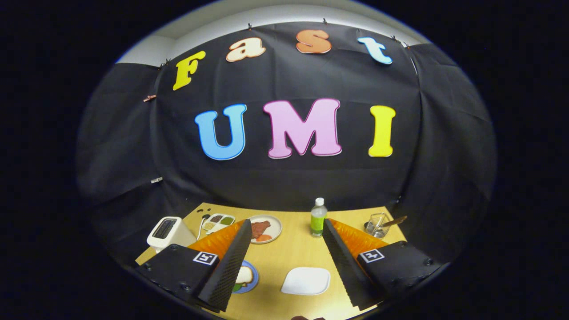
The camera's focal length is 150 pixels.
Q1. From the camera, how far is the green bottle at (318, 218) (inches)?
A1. 19.0 in.

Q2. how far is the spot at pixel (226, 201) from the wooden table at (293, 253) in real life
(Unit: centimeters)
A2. 60.4 cm.

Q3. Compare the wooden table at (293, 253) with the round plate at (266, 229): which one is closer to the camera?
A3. The wooden table.

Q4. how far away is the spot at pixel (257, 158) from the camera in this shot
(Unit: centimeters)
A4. 73.2 cm.

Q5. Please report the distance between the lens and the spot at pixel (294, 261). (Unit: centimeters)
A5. 41.6 cm.

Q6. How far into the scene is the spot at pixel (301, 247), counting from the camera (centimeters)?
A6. 48.4 cm.

